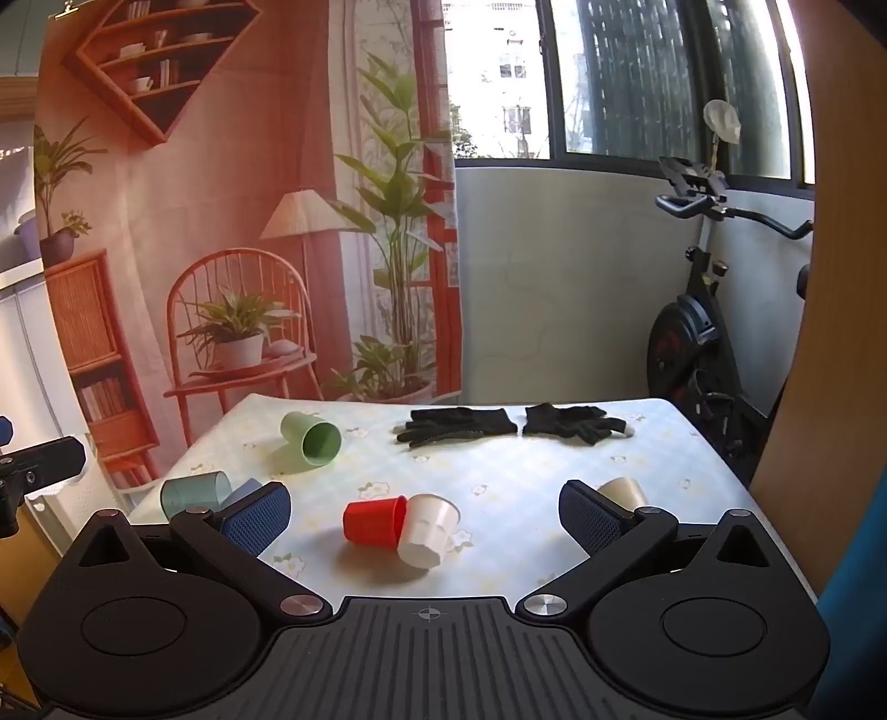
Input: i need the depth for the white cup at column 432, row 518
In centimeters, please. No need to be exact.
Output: 43 cm
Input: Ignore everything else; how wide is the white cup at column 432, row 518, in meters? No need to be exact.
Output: 0.05 m
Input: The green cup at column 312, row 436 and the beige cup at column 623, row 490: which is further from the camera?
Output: the green cup
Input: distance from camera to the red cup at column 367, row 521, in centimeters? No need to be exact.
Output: 45 cm
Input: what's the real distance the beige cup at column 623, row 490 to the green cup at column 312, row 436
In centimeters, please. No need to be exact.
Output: 46 cm
